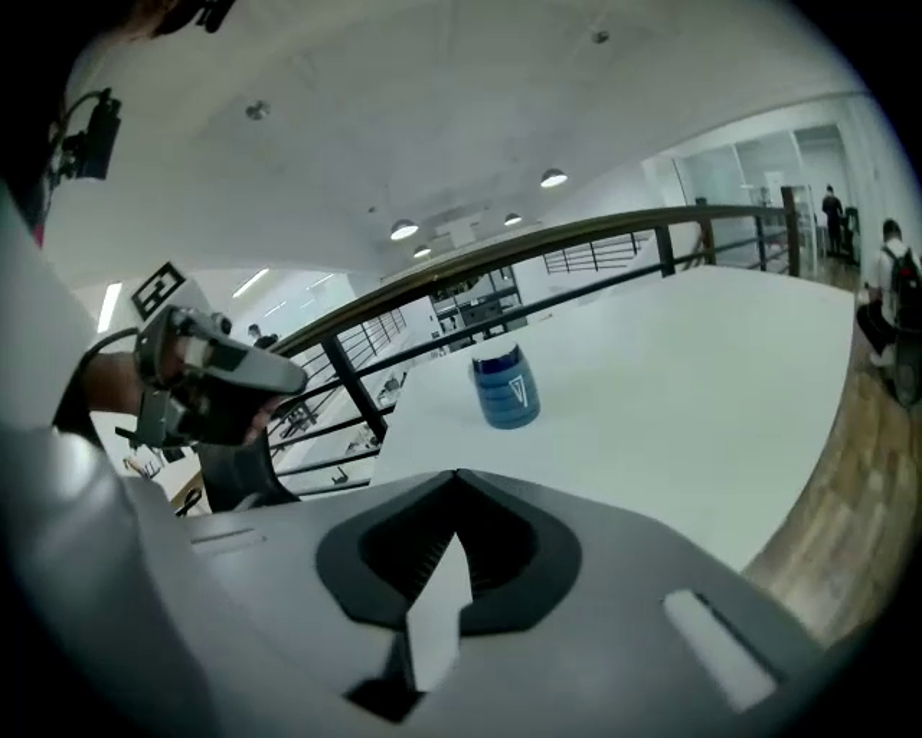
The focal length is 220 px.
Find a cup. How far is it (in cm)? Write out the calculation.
Location: (504, 388)
Opposite edges: (477, 392), (533, 375)
Span in pixels = √((533 - 477)² + (392 - 375)²) = 59 px
Real span ≈ 6.6 cm
Distance = focal length × real span / span in pixels = 220 × 6.6 / 59 = 24.6 cm
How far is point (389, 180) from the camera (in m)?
2.987
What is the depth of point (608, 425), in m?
0.204
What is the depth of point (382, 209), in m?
3.691
